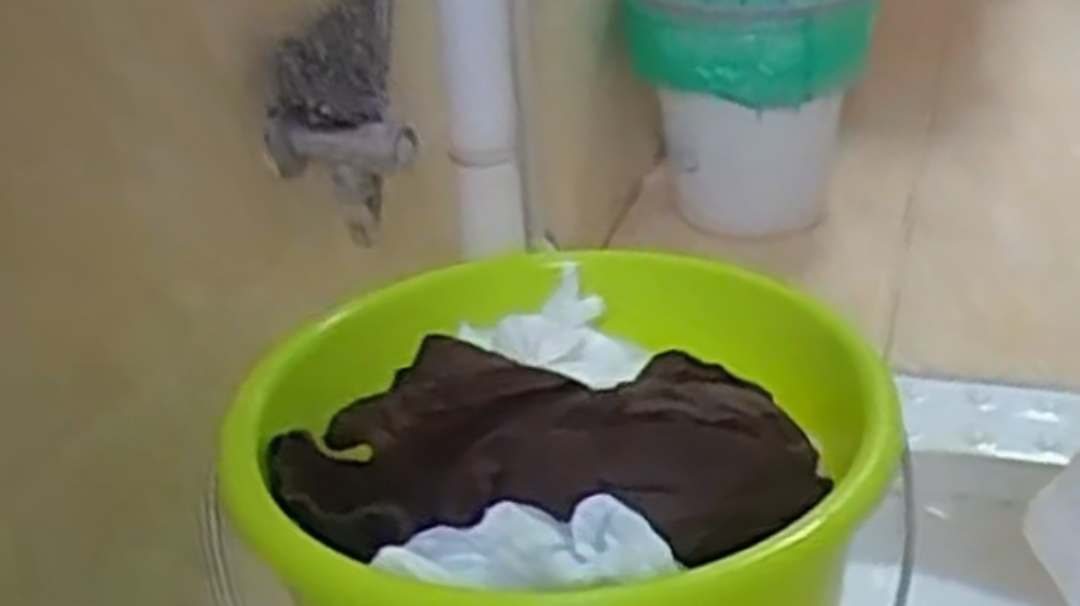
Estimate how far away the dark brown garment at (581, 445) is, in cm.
62.9
